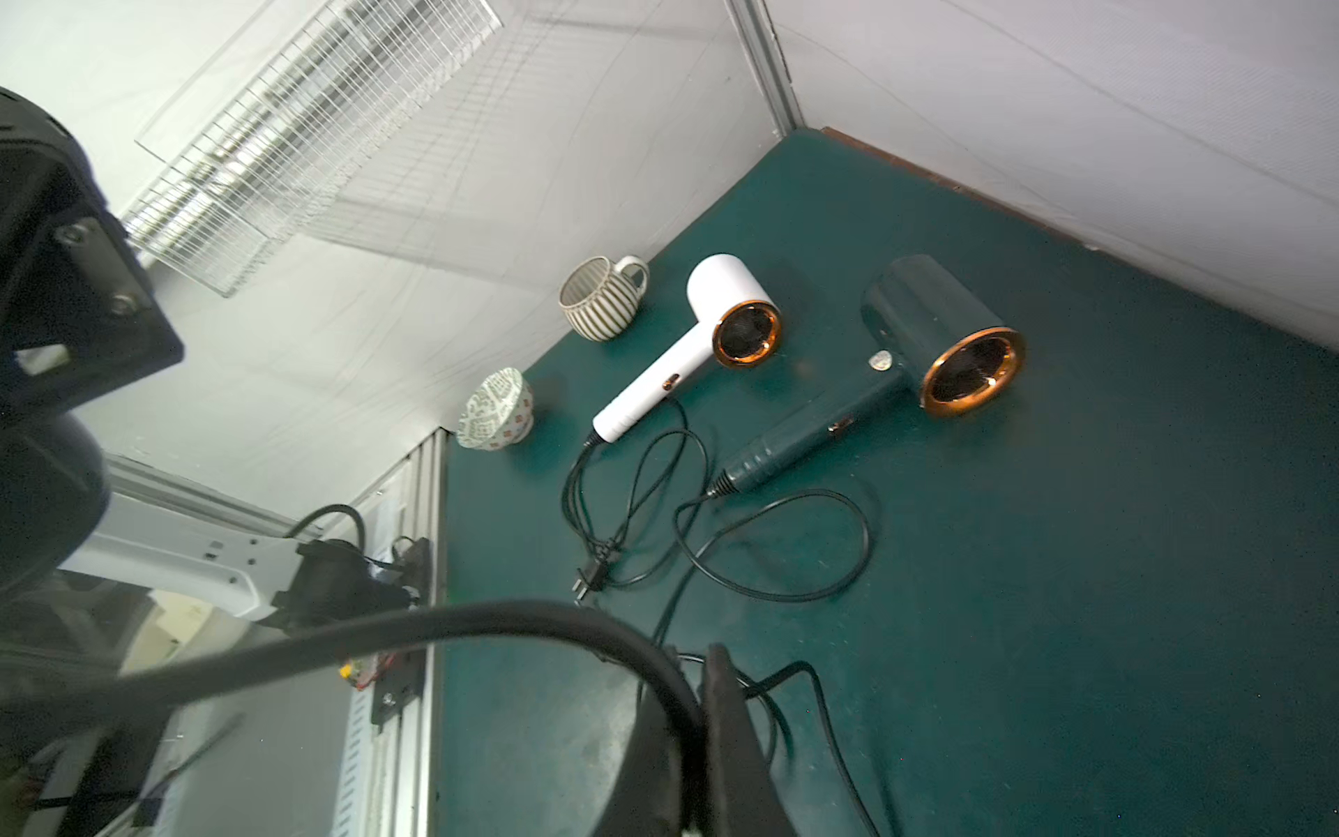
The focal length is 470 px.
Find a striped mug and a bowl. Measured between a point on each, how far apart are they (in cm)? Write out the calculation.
Striped mug: at (597, 297), depth ≈ 62.3 cm
Bowl: at (500, 416), depth ≈ 63.7 cm
Offset in the image plane ≈ 19.9 cm
Depth offset = 63.7 - 62.3 = 1.4 cm
Distance = √(offset in the image plane² + depth offset²) = √(19.9² + 1.4²) = 19.9 cm
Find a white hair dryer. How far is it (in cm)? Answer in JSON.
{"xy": [694, 341], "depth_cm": 50.7}
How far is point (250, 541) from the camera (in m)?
0.447
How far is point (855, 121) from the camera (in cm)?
59.4
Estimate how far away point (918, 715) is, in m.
0.288
